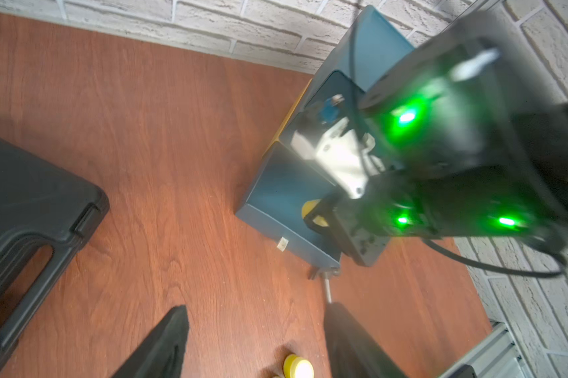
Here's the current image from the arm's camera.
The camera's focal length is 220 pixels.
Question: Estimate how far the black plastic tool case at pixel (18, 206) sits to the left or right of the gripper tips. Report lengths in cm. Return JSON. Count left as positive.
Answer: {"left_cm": 25.0}

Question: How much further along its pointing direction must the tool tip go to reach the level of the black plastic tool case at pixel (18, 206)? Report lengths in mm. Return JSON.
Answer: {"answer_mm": 136}

